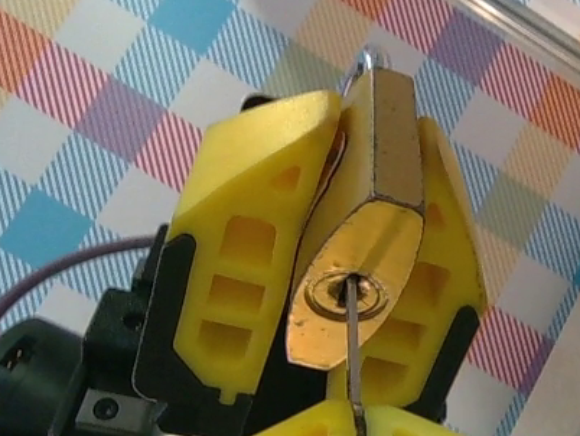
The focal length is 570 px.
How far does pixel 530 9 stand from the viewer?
790 millimetres

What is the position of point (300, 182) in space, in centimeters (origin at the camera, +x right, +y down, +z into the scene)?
(0.2, -0.6, 10.3)

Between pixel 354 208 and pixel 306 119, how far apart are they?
27mm

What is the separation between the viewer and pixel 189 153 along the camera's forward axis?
777mm

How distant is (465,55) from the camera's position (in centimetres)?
80.9

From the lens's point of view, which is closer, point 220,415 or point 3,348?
point 220,415

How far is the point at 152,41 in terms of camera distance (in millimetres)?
788

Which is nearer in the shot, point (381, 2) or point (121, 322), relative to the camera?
point (121, 322)

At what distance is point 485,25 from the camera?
81.5 cm

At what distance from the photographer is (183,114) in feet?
2.561

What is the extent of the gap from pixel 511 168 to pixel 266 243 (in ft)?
2.512

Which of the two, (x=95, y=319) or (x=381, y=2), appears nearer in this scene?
(x=95, y=319)

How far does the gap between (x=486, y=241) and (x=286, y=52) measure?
0.389 metres

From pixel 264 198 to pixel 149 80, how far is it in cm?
72.5

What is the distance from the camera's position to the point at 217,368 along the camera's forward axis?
118 millimetres

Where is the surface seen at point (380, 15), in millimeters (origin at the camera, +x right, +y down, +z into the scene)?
(130, -292, 807)

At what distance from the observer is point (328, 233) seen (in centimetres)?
9.0

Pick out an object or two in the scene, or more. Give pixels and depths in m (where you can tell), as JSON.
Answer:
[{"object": "brass padlock", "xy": [385, 176], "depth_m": 0.084}, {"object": "keyhole", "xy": [339, 296], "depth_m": 0.097}, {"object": "thin steel key", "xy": [354, 371]}]
